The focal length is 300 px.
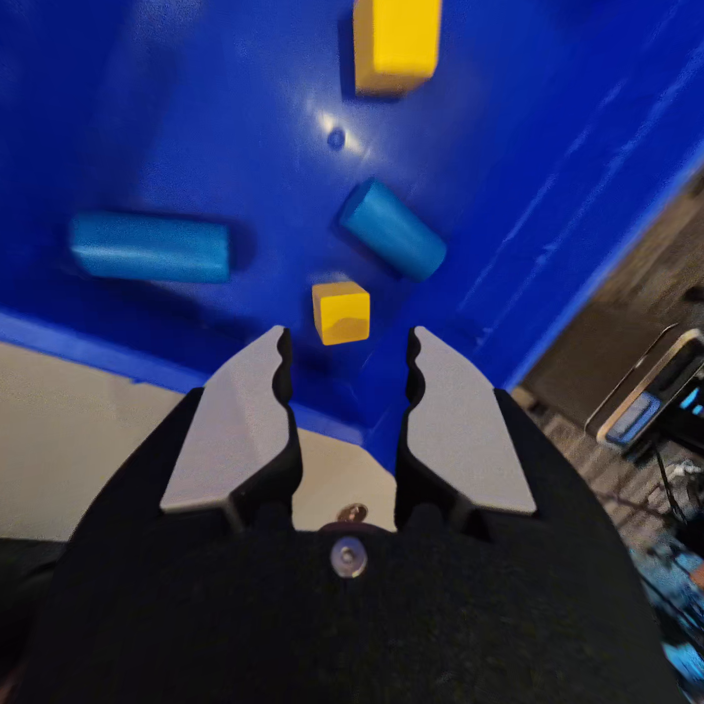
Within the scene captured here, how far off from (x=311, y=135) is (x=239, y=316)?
4.34 inches

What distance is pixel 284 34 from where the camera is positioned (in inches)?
5.39

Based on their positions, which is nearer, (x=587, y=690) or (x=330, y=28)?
(x=587, y=690)

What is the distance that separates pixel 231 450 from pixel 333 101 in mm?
175

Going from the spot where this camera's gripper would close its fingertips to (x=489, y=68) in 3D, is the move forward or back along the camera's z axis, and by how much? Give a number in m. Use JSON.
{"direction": "forward", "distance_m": 0.022}

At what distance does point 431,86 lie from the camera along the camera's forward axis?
0.162 metres

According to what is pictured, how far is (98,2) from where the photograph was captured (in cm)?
10.3

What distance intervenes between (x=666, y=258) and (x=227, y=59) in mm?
1769

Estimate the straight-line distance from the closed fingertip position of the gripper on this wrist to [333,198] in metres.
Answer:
0.086

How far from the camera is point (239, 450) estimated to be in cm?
7.1

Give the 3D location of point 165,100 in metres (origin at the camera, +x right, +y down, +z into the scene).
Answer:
(-0.086, -0.115, 0.135)

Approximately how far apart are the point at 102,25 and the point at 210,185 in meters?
0.059

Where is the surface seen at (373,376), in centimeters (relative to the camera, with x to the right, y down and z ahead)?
(1.6, 1.8, 22.0)

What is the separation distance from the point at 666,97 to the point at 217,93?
196 mm

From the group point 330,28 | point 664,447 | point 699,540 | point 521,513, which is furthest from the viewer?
point 664,447

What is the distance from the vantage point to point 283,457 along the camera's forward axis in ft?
0.230

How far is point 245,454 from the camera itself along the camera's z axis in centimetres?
7.1

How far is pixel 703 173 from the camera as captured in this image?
1094 millimetres

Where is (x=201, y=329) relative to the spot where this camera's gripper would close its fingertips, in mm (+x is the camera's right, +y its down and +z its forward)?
(-92, -4, 38)

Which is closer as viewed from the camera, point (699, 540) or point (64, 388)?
point (64, 388)

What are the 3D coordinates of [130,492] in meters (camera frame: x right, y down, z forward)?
(-0.047, 0.030, 0.062)

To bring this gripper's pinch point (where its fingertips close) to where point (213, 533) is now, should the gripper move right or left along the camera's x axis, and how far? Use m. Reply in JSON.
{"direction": "left", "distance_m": 0.026}

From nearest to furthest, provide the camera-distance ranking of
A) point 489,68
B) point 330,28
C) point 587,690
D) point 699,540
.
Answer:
point 587,690 < point 330,28 < point 489,68 < point 699,540

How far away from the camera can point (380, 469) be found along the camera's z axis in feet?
0.951

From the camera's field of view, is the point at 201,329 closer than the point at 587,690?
No

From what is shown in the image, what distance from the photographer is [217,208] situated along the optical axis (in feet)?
0.525

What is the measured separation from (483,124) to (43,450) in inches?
13.54
